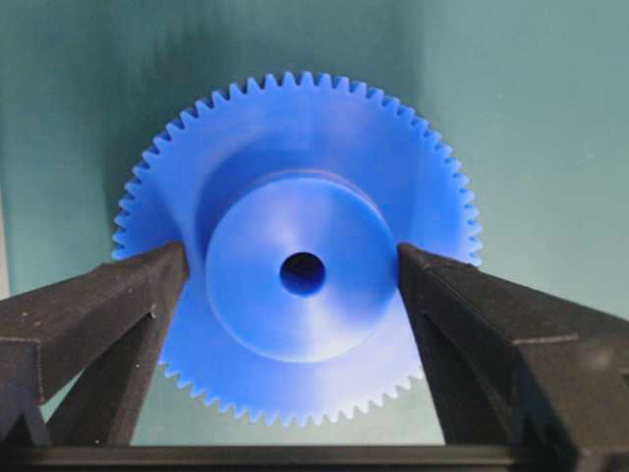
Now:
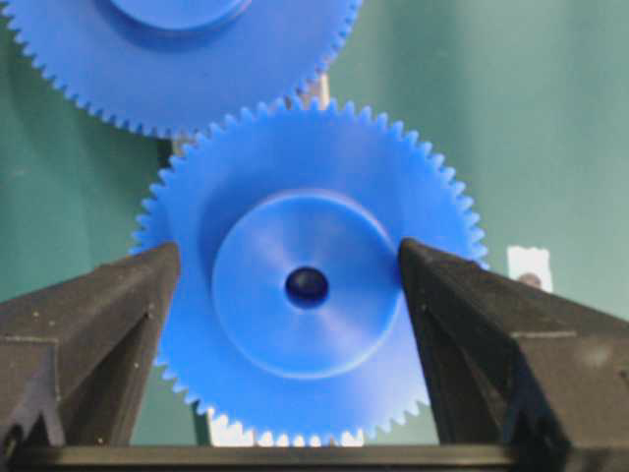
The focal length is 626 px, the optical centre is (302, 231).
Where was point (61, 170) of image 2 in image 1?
out of view
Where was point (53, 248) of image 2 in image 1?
out of view
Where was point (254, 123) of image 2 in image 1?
moved
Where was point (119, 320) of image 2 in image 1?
on the gripper
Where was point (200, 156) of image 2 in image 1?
moved
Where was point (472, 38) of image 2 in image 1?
out of view
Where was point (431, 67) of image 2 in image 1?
out of view
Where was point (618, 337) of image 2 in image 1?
on the gripper
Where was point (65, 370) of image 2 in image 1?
on the gripper
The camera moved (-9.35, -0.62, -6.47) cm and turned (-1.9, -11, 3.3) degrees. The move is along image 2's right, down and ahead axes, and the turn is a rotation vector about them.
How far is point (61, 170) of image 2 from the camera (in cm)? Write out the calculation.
Same point in image 1: out of view, so can't triangulate
Depth ≈ 23.4 cm
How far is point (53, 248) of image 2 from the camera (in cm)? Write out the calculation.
Same point in image 1: out of view, so can't triangulate
Depth ≈ 23.8 cm
